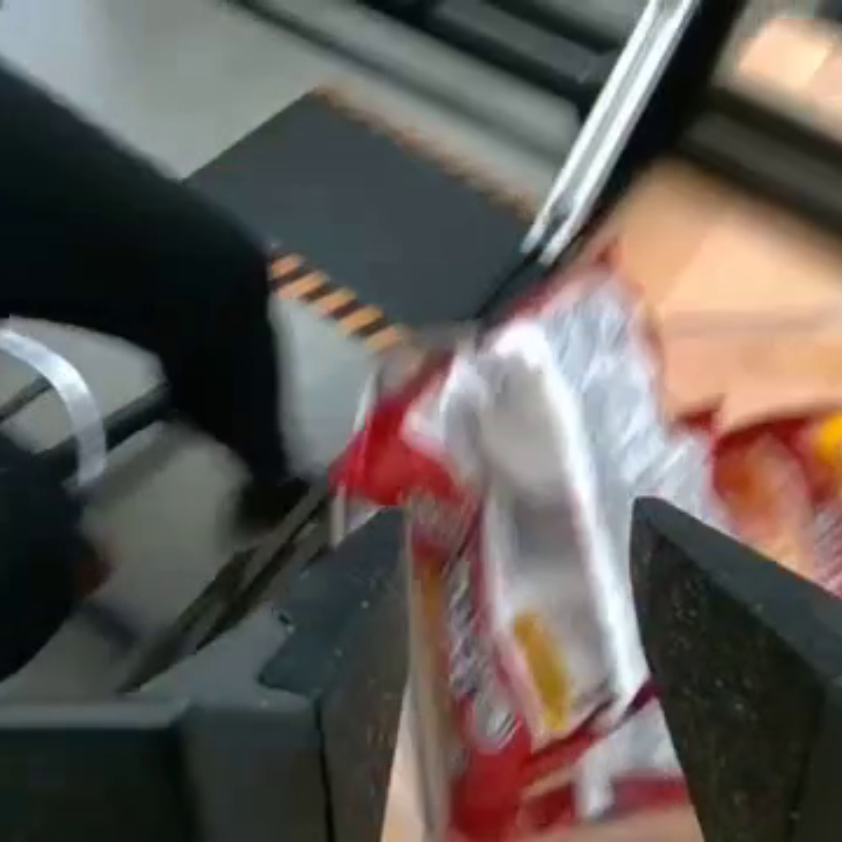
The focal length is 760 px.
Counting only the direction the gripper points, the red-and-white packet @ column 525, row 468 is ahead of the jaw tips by 2.9 in.
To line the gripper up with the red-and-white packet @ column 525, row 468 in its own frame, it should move 0.4 in right and 0.8 in down.
